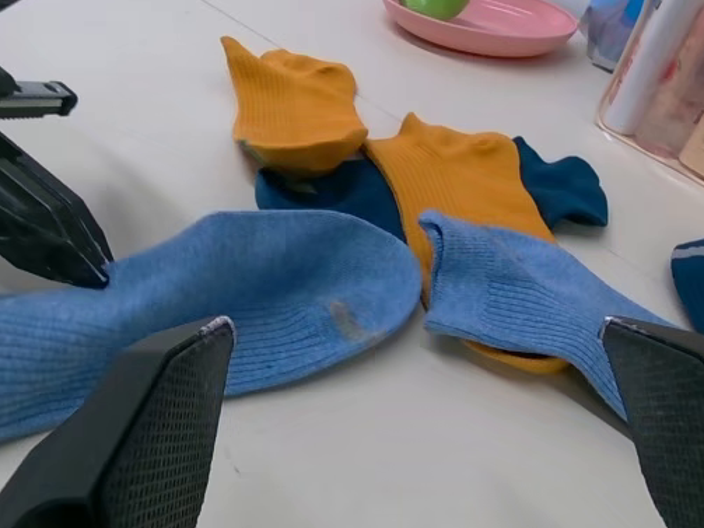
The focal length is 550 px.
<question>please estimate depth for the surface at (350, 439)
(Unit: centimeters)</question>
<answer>18</answer>
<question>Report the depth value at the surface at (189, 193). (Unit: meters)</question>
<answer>0.28</answer>
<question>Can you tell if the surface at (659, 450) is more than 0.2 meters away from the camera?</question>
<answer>No</answer>
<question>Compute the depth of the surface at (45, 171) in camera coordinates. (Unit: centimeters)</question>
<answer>20</answer>
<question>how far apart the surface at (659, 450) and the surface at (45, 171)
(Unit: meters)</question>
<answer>0.20</answer>
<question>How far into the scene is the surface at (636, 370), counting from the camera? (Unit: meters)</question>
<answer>0.09</answer>
